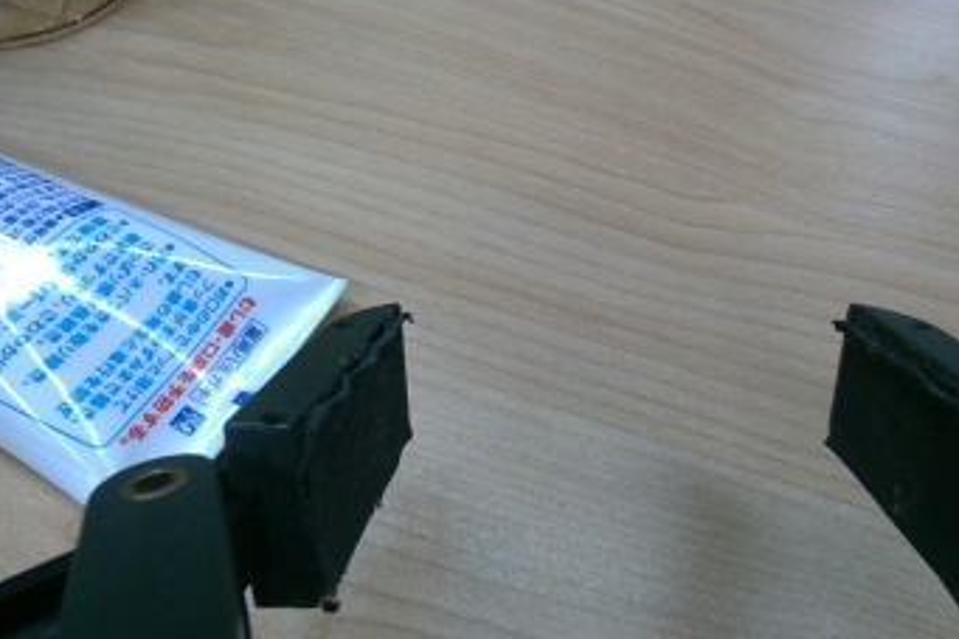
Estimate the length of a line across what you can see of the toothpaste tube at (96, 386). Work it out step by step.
Actual size ~ 5.3 cm
Edges: (61, 484), (158, 217)
Size in the image = sqrt((158 - 61)**2 + (484 - 217)**2) = 284 px
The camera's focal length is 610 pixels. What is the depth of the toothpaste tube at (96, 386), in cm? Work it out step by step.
Distance from the camera = focal length * actual size / size in the image = 610 * 5.3 / 284 = 11.4 cm
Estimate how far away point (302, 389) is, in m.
0.069
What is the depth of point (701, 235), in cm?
16.3
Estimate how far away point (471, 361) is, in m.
0.136
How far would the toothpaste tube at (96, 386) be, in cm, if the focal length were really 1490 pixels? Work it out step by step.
Distance from the camera = focal length * actual size / size in the image = 1490 * 5.3 / 284 = 27.8 cm
